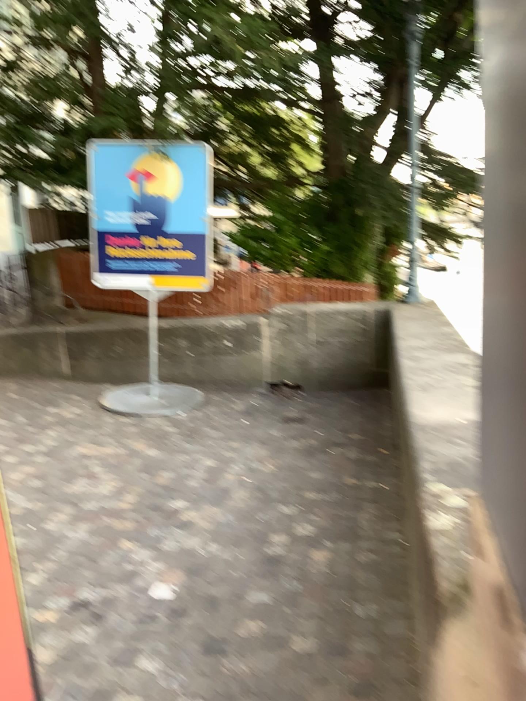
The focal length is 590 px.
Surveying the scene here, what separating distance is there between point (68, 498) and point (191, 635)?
4.98ft

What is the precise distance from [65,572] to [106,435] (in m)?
2.01

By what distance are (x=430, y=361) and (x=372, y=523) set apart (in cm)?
92

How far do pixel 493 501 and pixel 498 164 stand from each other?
51cm

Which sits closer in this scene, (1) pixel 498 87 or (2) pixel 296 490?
(1) pixel 498 87

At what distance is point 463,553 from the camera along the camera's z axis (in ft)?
4.03

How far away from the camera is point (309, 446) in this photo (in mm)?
4156

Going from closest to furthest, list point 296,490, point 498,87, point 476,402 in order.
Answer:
point 498,87 → point 476,402 → point 296,490

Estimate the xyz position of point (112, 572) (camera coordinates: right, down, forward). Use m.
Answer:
(-0.67, 0.99, 2.61)

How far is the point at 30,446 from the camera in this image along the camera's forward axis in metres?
4.34

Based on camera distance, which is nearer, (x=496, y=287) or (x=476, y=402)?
(x=496, y=287)

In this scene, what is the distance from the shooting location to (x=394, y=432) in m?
4.37

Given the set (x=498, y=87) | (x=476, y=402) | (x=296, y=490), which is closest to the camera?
(x=498, y=87)

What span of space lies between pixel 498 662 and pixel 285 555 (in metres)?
1.85

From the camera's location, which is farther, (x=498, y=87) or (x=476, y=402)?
(x=476, y=402)

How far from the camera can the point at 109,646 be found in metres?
2.13

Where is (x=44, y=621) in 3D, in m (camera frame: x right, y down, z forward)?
(-0.85, 1.06, 2.28)

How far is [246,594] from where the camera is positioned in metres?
2.41

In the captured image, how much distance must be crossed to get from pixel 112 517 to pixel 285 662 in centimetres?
146

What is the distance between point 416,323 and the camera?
4.39 meters

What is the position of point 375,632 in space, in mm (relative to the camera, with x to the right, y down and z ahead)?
(399, 1020, 2109)

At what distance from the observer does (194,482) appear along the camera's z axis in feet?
11.8

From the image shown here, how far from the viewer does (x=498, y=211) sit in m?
0.81
